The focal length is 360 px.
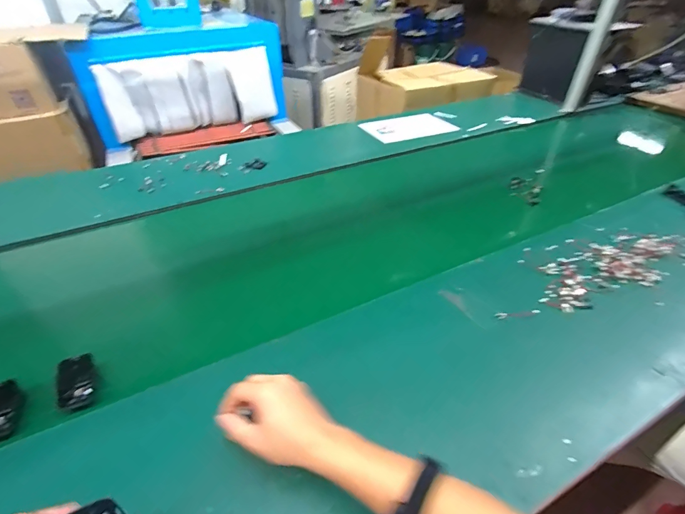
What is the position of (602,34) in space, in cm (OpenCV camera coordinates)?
(94.0, -80.9, 132.9)

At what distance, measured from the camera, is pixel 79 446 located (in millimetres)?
442

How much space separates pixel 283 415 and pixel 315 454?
5.1cm

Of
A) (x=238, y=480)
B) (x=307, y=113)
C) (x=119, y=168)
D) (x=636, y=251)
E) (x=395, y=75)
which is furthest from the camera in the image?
(x=307, y=113)

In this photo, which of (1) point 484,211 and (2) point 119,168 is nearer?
(1) point 484,211

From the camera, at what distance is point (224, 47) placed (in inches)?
58.27

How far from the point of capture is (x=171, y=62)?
140.5 centimetres

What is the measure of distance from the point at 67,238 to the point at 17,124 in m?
0.671

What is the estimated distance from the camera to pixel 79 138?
1.284 m

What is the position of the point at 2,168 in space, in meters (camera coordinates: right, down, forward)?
(-1.125, -0.294, 1.177)

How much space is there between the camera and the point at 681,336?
1.986 feet

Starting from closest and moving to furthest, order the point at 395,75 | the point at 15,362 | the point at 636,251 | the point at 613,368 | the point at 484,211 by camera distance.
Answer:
the point at 613,368 → the point at 15,362 → the point at 636,251 → the point at 484,211 → the point at 395,75

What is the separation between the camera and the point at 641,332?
0.607m

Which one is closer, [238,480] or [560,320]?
[238,480]

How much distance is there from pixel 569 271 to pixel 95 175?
1228 millimetres

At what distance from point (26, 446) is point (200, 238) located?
49.3 centimetres

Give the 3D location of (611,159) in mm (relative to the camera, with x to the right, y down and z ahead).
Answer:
(1203, -438, 1644)

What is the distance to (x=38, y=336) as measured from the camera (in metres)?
0.634

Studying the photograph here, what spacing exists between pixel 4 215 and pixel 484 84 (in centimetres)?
184.6

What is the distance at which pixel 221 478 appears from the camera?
432 mm

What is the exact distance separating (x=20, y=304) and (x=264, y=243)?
1.496 ft

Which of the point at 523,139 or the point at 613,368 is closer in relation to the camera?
the point at 613,368

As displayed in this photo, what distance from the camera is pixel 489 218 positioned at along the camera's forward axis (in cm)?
94.5
